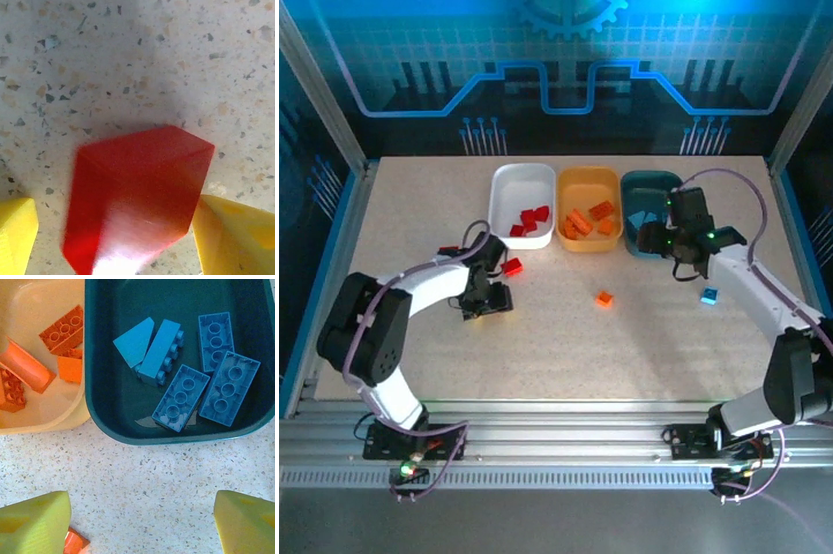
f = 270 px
fingertips to the small red plastic brick at 134,200 ... right: 0.01 meters, up: 0.02 meters, back: 0.02 meters
